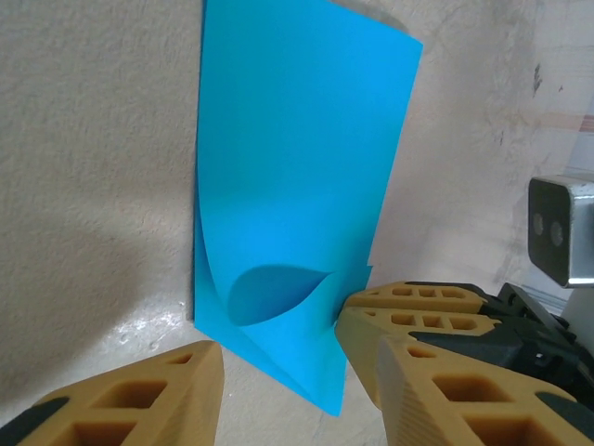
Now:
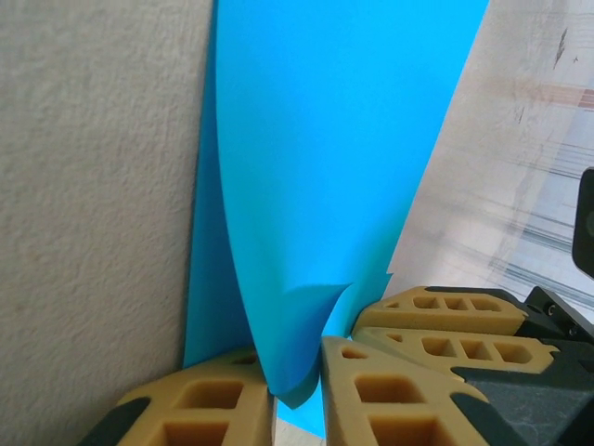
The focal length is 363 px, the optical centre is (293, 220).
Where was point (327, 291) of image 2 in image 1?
[309, 276]
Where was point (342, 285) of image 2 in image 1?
[323, 272]
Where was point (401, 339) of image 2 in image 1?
[374, 314]
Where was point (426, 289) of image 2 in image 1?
[405, 283]
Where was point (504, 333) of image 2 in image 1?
[469, 316]
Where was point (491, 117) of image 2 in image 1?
[465, 139]
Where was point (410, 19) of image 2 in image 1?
[364, 68]
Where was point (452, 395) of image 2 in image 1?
on the gripper
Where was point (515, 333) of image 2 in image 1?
[479, 316]
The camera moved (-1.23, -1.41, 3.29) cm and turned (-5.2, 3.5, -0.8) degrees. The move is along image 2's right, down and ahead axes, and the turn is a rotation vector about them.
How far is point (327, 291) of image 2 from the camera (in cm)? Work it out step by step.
Same point in image 1: (309, 276)
Lens distortion: small
Corrected for the turn = (309, 276) rotated by (5.2, -3.5, 0.8) degrees = (286, 243)
Parallax in y = 243 - 291 = -48 px
Pixels from centre = 243 - 220 = 23 px
Depth = (focal length * move down - pixels from centre * move ahead) / parallax = (363 * (-1.41) - 23 * 3.29) / (-48) = (-511.83 - 75.67) / (-48) = -587.5 / (-48) = 12.2 cm
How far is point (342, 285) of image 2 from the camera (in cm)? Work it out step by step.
Same point in image 1: (323, 272)
Lens distortion: small
Corrected for the turn = (323, 272) rotated by (5.2, -3.5, 0.8) degrees = (300, 239)
Parallax in y = 239 - 285 = -46 px
Pixels from centre = 239 - 220 = 19 px
Depth = (focal length * move down - pixels from centre * move ahead) / parallax = (363 * (-1.41) - 19 * 3.29) / (-46) = (-511.83 - 62.51) / (-46) = -574.34 / (-46) = 12.5 cm
